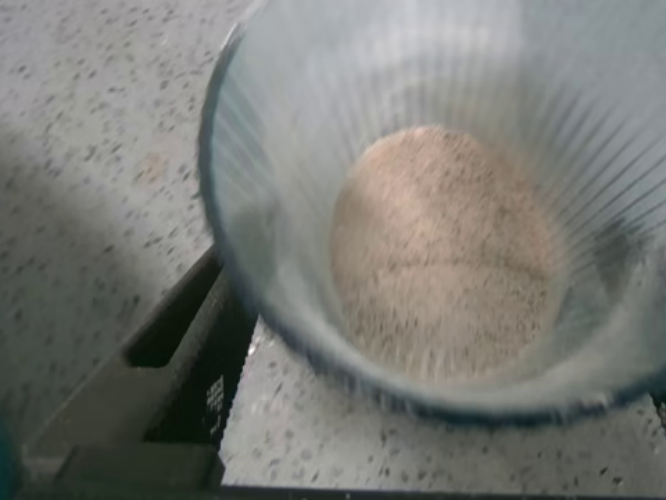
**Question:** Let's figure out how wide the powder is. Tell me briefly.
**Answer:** About 8.2cm across.

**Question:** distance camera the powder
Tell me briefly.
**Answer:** Depth: 16.8cm.

